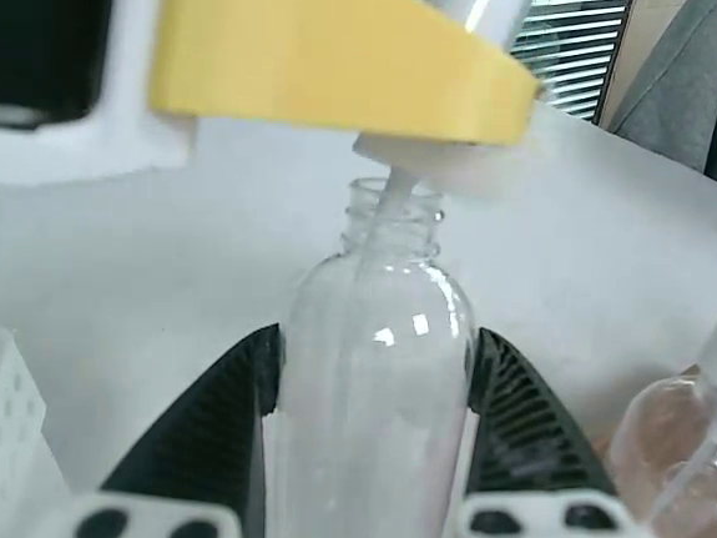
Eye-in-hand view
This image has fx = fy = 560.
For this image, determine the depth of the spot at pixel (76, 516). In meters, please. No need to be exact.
0.07 m
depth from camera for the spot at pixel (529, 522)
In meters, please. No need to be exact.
0.07 m
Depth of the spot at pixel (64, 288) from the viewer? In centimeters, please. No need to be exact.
32 cm
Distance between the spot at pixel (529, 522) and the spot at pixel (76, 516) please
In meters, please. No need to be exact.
0.06 m
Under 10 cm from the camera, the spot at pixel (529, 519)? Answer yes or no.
Yes
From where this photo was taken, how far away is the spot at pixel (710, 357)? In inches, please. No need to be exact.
5 in
